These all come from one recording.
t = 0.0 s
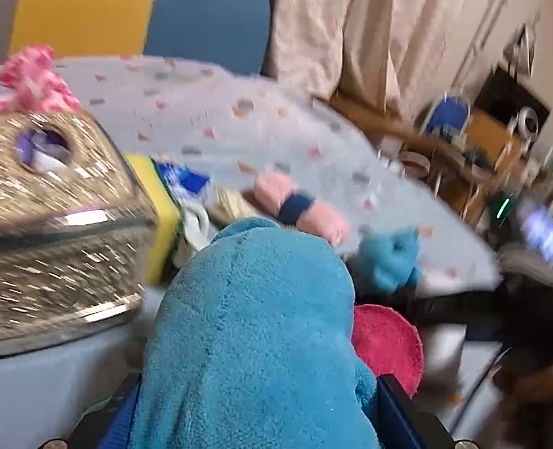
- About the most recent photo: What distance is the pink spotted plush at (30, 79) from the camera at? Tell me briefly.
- 229 mm.
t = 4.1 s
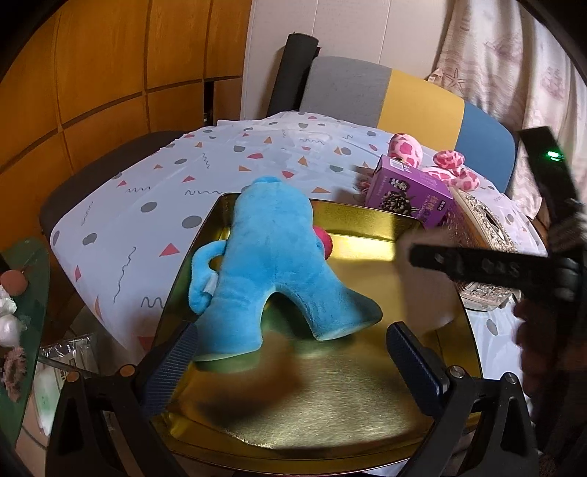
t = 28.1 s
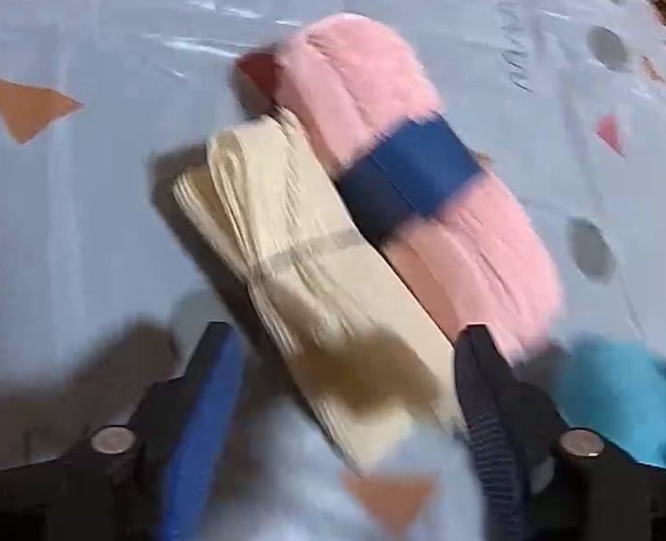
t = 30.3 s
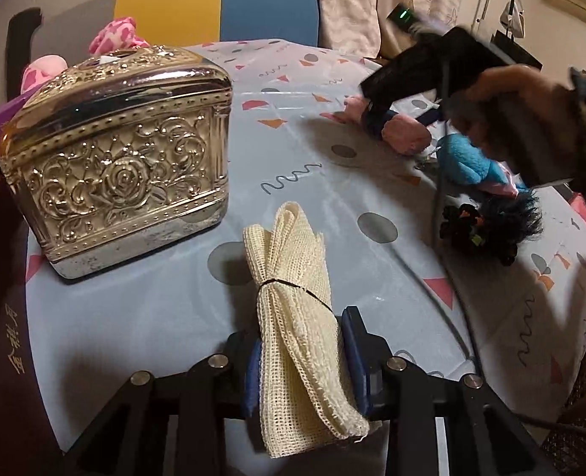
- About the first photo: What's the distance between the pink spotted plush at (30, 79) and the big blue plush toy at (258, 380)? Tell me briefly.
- Roughly 306 mm in a straight line.
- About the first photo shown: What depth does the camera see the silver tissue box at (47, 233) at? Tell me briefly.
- 145 mm, roughly.
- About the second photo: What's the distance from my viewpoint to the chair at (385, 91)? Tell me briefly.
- I'd estimate 737 mm.
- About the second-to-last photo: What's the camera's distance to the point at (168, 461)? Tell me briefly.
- The point at (168, 461) sits about 79 mm away.
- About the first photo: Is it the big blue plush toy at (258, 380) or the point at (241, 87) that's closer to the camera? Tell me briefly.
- The big blue plush toy at (258, 380) is closer to the camera.
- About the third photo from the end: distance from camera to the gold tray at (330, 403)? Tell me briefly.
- 161 mm.
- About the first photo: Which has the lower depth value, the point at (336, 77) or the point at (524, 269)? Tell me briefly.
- The point at (524, 269) is nearer the lens.
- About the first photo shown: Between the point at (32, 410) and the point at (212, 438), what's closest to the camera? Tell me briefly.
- The point at (212, 438) is nearer the lens.
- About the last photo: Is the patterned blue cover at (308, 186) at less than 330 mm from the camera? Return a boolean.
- True
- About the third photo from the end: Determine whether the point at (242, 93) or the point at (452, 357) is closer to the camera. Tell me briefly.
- The point at (452, 357).
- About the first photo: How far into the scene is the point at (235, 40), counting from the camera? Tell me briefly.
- 939 mm or so.
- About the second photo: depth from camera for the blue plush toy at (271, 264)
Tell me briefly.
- About 177 mm.
